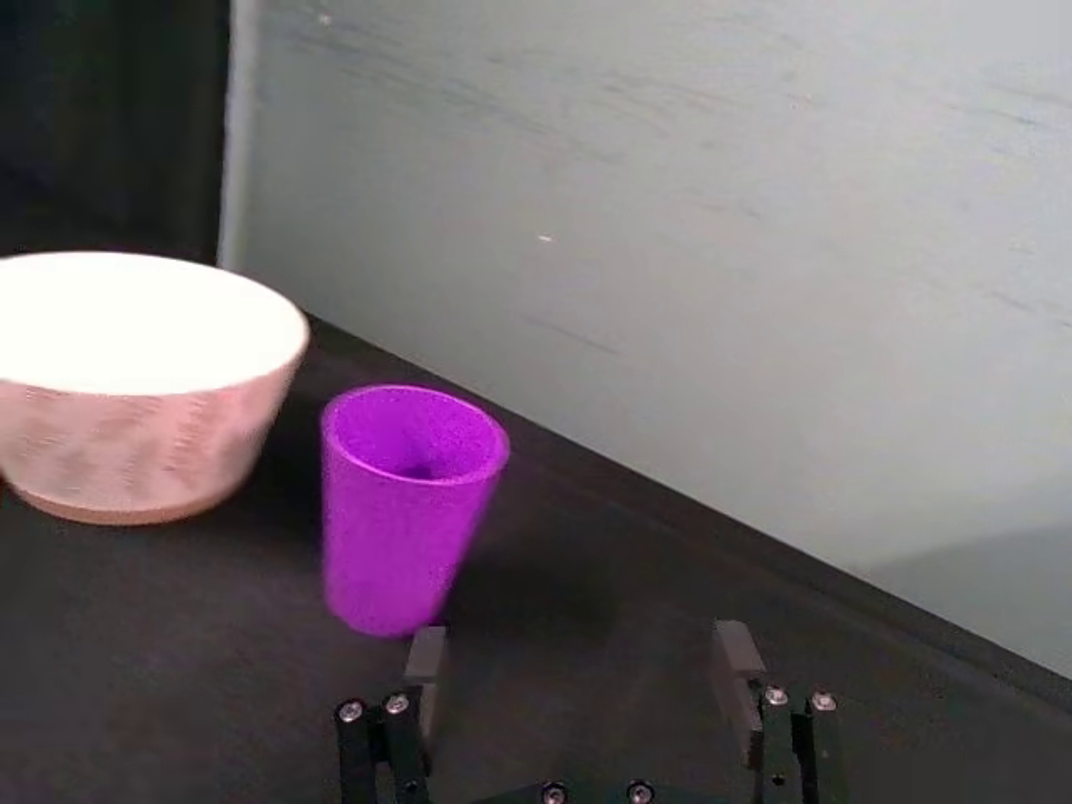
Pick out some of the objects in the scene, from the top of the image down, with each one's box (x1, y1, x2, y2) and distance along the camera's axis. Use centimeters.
pink and white bowl: [0, 253, 308, 524], 33.1 cm
purple cup: [322, 385, 509, 636], 28.2 cm

